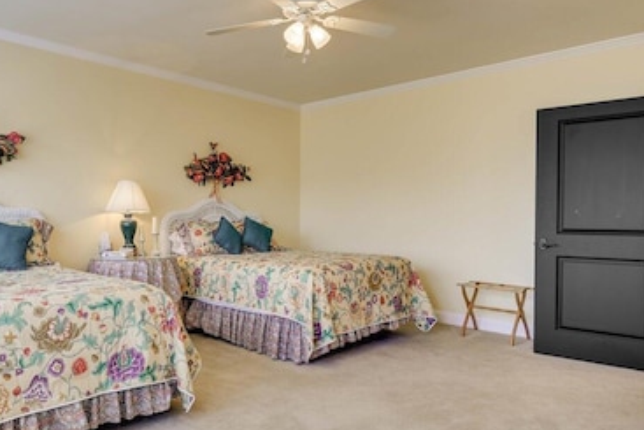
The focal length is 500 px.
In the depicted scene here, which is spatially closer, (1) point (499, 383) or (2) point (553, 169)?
(1) point (499, 383)

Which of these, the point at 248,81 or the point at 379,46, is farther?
the point at 248,81

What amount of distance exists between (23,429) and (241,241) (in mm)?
3114

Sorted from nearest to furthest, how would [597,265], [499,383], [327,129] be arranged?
[499,383] → [597,265] → [327,129]

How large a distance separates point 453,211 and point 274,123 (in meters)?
2.33

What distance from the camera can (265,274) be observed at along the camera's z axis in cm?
399

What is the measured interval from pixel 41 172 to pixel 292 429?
9.58 feet

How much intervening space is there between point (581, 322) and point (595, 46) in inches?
88.5

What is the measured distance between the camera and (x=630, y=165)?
4107mm

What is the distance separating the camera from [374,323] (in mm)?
4275

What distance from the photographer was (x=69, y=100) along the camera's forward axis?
4074mm

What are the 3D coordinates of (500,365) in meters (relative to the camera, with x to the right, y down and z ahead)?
(1.28, 1.12, 3.91)

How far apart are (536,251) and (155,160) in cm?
351

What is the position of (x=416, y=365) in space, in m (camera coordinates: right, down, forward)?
(0.66, 1.11, 3.79)

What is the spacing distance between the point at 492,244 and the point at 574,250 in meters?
0.88

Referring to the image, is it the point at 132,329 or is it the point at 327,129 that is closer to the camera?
the point at 132,329

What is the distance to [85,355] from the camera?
225cm

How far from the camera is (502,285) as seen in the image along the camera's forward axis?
15.9 feet

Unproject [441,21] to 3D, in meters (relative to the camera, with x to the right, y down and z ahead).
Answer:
(0.84, -1.41, 3.88)

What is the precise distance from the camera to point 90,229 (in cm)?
420

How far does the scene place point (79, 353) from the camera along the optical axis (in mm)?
2230

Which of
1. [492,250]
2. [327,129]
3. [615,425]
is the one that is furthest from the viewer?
[327,129]

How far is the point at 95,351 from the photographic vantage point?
90.1 inches
